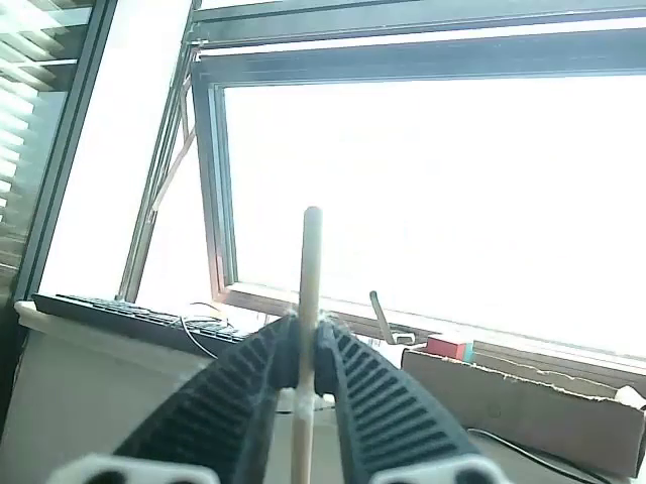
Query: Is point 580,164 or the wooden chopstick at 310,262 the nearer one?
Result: The wooden chopstick at 310,262
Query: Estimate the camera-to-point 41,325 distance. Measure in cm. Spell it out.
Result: Fifty-five centimetres
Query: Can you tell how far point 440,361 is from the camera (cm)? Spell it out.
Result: Thirty-eight centimetres
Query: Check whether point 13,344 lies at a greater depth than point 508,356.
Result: No
